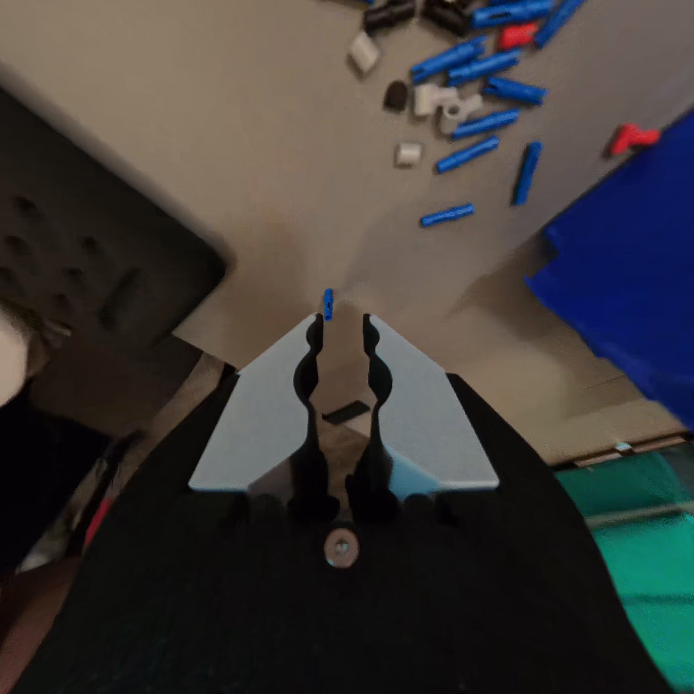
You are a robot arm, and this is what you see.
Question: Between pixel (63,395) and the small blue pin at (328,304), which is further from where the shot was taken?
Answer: pixel (63,395)

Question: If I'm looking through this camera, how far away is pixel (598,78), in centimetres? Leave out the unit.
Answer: 10.8

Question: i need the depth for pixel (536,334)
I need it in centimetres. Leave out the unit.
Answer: 21.0

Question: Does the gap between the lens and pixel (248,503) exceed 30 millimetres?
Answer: Yes.

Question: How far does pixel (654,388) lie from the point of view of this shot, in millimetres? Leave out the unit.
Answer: 168

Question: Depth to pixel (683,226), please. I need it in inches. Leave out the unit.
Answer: 3.8

